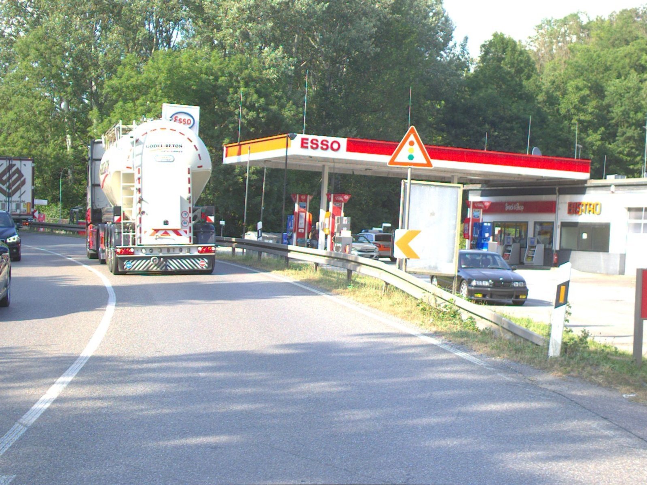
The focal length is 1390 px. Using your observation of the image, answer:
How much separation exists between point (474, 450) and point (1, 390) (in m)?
4.96

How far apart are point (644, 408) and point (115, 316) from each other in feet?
35.2

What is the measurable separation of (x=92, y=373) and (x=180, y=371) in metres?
0.85

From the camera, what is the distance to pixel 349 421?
10.4 m

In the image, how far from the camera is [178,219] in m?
33.2

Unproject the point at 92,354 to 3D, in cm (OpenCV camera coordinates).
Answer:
(-255, 123, 1533)

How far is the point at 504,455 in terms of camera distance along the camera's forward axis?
29.4 feet

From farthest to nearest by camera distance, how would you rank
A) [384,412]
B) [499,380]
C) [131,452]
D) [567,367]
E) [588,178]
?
[588,178], [567,367], [499,380], [384,412], [131,452]

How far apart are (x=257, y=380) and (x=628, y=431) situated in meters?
3.98

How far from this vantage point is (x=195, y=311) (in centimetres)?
2188

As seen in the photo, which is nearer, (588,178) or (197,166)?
(197,166)

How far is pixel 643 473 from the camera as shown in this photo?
836 centimetres

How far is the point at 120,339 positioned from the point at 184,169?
1656 centimetres

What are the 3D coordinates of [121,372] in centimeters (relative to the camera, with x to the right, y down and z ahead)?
(-197, 127, 1359)

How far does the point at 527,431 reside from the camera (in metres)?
9.91

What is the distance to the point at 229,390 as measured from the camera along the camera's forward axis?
12159mm

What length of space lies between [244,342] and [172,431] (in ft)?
21.9

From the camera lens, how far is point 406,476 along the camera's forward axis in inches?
323

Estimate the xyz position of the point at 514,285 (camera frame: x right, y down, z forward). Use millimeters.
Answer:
(4830, 1089, 35012)

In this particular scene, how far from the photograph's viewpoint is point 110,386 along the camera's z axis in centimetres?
1252

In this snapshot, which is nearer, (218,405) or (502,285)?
(218,405)

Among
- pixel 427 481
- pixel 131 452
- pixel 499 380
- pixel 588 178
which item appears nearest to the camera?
pixel 427 481

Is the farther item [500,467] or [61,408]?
[61,408]
